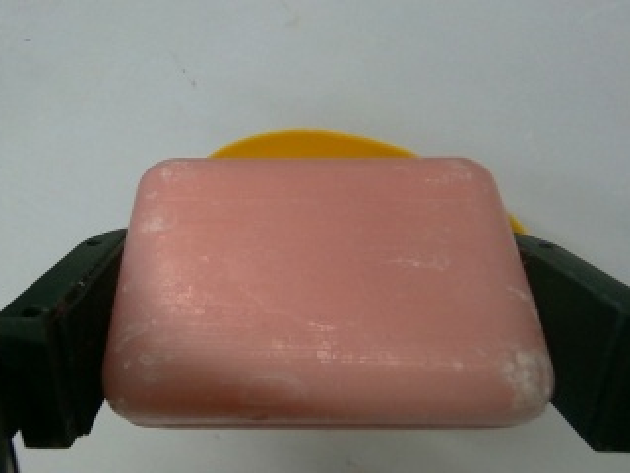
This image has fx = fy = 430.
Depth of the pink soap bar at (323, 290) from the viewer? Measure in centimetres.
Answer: 7.2 centimetres.
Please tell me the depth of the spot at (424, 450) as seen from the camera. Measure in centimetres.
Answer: 16.2 centimetres.
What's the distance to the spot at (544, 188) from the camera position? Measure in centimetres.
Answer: 19.4 centimetres.
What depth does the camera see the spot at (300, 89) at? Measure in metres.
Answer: 0.237 metres.
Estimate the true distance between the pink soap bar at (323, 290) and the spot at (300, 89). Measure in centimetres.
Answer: 18.8 centimetres.
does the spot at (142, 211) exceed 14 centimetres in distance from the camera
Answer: No.
